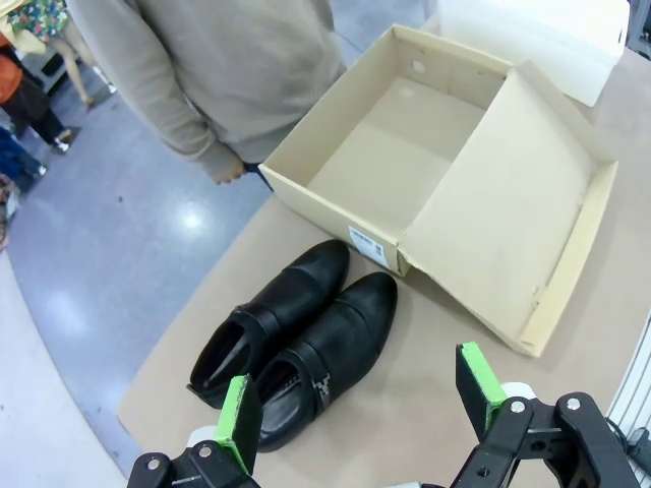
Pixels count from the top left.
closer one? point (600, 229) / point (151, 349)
That's point (600, 229).

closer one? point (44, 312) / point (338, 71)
That's point (338, 71).

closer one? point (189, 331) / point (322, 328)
That's point (322, 328).

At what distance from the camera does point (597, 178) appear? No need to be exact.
Its depth is about 46 centimeters.

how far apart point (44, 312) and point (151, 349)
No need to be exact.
Estimated: 104 centimeters.

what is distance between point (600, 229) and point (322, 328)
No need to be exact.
About 43 centimeters.

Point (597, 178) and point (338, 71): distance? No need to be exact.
It's about 54 centimeters.

